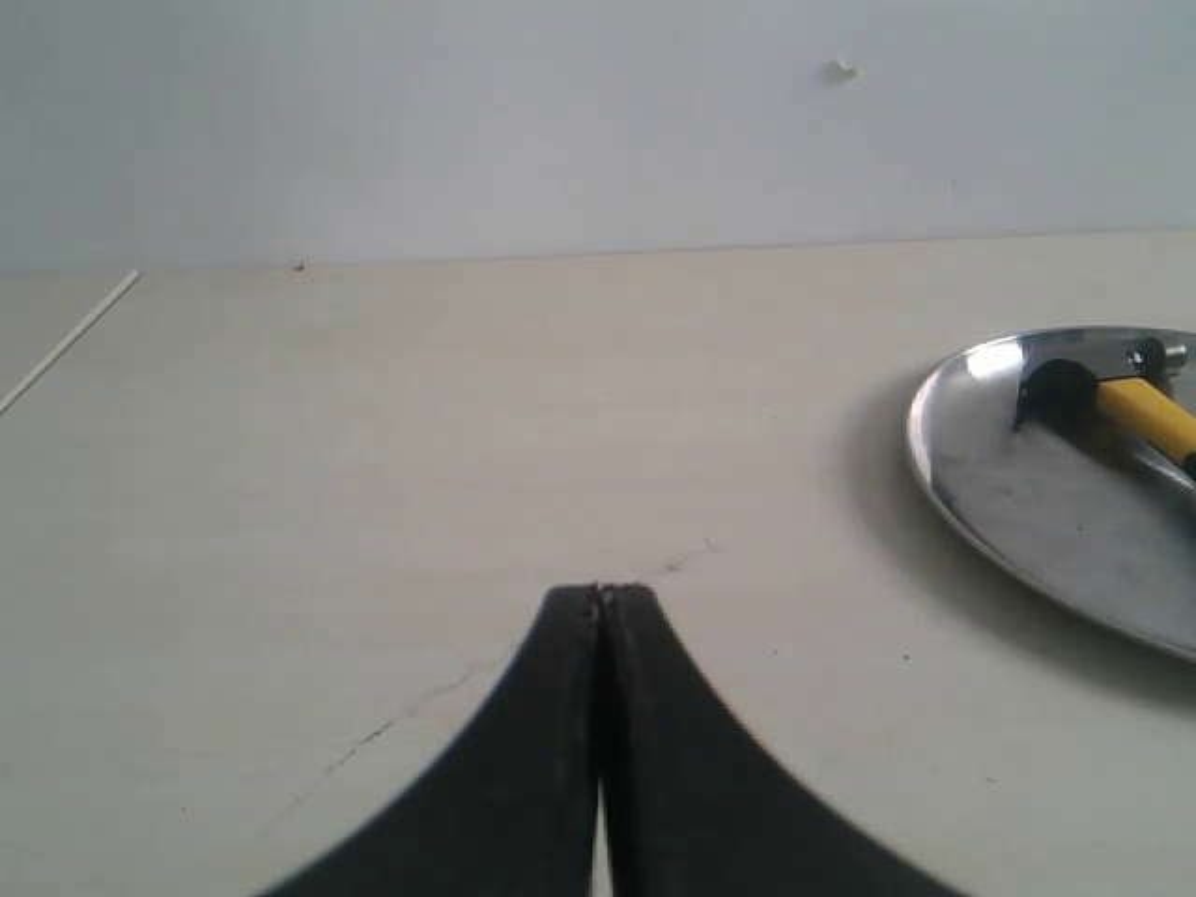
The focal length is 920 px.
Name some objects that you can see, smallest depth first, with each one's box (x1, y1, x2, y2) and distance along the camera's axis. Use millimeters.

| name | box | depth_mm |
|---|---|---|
| round metal tray | [906, 327, 1196, 660] | 410 |
| yellow and black tool | [1015, 336, 1196, 478] | 465 |

